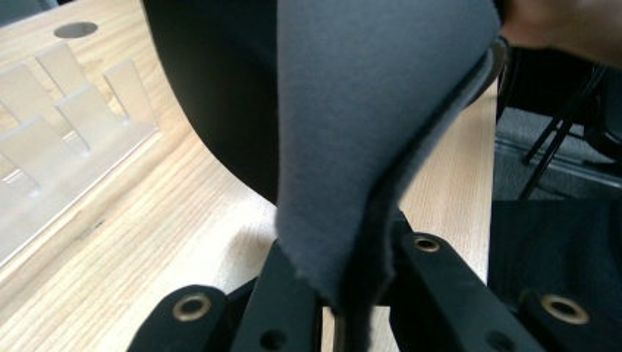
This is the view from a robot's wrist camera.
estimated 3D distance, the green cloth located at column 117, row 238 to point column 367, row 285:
Not found.
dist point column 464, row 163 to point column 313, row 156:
28 centimetres.
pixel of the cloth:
column 352, row 132
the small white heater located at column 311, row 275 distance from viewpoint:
Small white heater not found.
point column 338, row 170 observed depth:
6 centimetres.
